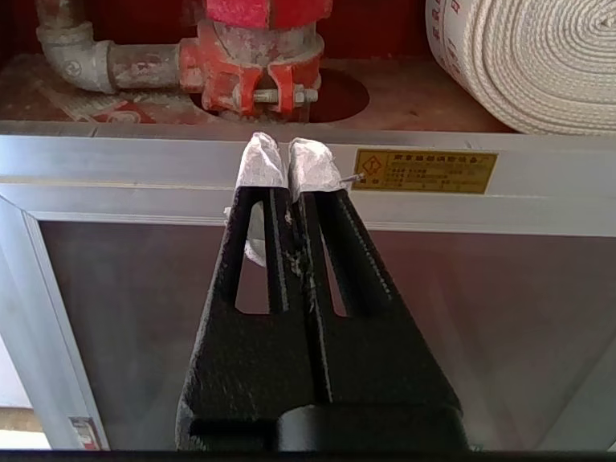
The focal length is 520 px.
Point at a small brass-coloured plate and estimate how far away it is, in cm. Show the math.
Location: (430, 171)
Edge pixels: (355, 169), (490, 173)
Apparent size = √((490 - 355)² + (173 - 169)²) = 135 px
Physical size ≈ 9.2 cm
Depth = focal length × physical size / apparent size = 520 × 9.2 / 135 = 35.4 cm
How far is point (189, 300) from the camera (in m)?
0.445
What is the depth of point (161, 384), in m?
0.526
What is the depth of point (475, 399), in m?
0.522
